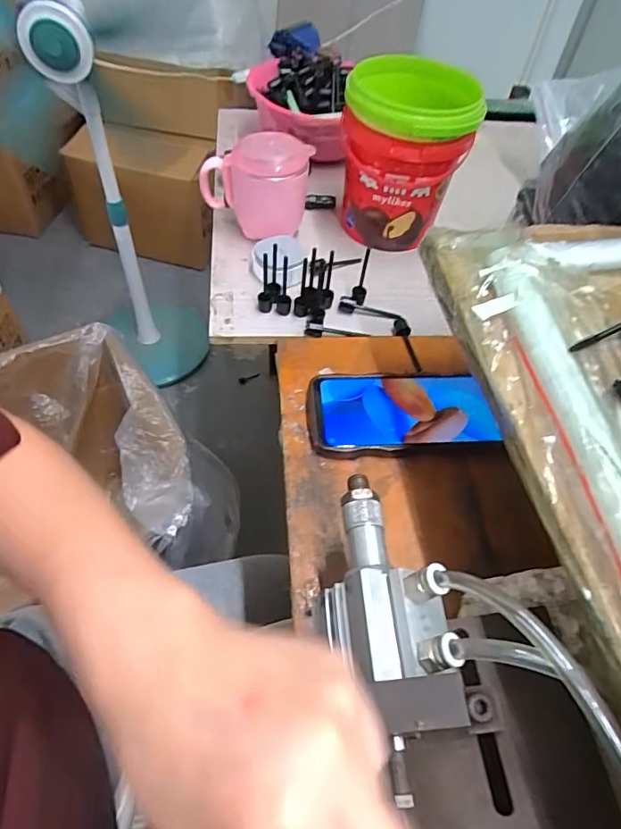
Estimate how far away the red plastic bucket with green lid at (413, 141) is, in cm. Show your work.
Edge pixels: (410, 54), (410, 250)
Actual size across the line of sight: about 21.1 cm
Size in the image = 250 - 54 = 196 px
Focal length: about 500 px
Distance = focal length * actual size / size in the image = 500 * 21.1 / 196 = 53.8 cm
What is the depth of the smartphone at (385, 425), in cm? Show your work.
Edge pixels: (307, 414), (493, 414)
Actual size across the line of sight: about 15.8 cm
Size in the image = 493 - 307 = 186 px
Distance = focal length * actual size / size in the image = 500 * 15.8 / 186 = 42.5 cm
